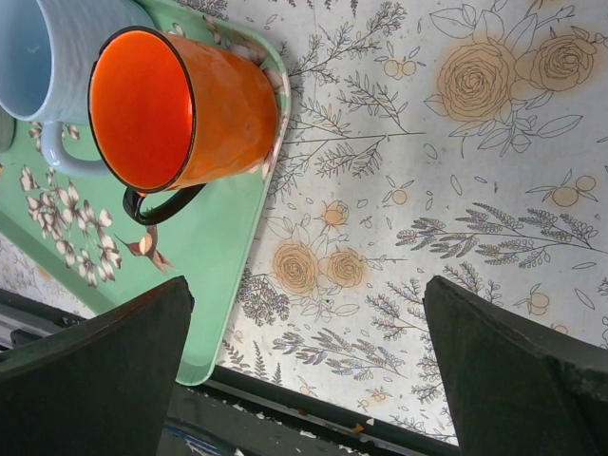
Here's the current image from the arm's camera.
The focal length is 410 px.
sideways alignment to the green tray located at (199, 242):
Left: 0.091 m.
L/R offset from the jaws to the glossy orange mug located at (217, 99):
Left: 0.049 m.
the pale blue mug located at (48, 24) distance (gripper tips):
0.234 m.
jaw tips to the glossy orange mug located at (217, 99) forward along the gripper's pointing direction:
0.115 m.
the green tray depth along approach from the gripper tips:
0.134 m.
